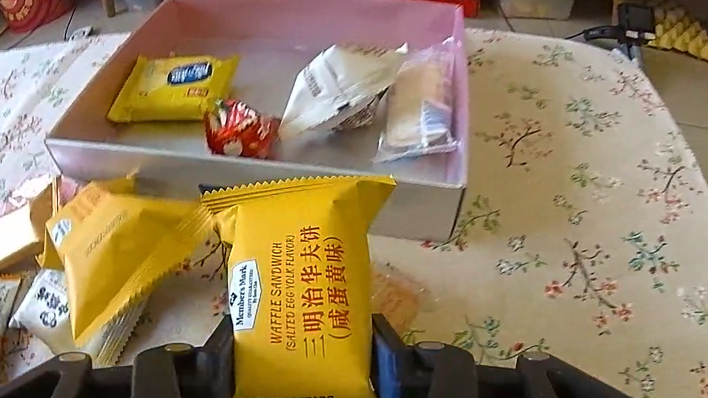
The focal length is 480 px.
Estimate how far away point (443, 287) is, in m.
0.238
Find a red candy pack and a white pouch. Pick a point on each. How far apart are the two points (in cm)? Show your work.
Red candy pack: at (239, 130), depth ≈ 26.9 cm
White pouch: at (340, 85), depth ≈ 27.7 cm
Difference in the image plane ≈ 6.4 cm
Depth difference = 27.7 - 26.9 = 0.8 cm
Distance = sqrt(difference in the image plane^2 + depth difference^2) = sqrt(6.4^2 + 0.8^2) = 6.4 cm
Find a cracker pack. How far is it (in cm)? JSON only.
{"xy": [395, 293], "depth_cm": 21.6}
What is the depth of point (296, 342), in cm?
11.0
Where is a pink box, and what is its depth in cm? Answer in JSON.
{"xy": [456, 188], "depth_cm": 22.1}
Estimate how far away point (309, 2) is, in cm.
36.5
